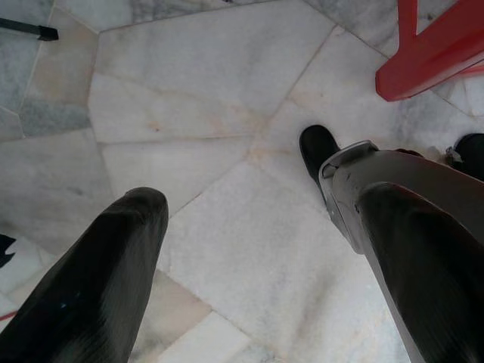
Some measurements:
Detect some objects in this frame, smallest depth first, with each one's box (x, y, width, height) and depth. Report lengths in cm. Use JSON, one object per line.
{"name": "red plastic chair", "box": [376, 0, 108, 101], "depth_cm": 35.4}
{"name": "black shoe", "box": [299, 125, 41, 63], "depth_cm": 57.8}

